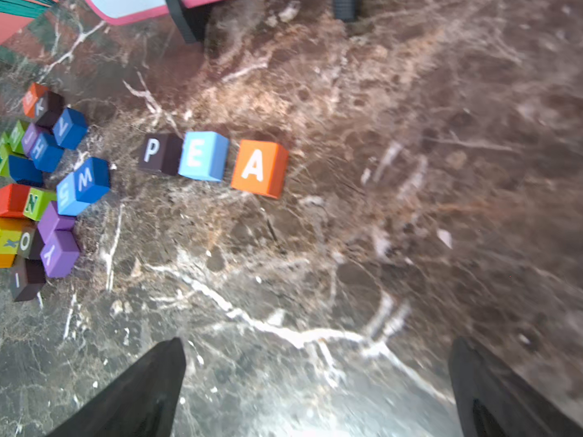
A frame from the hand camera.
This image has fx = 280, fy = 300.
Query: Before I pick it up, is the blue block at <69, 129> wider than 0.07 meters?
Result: Nope.
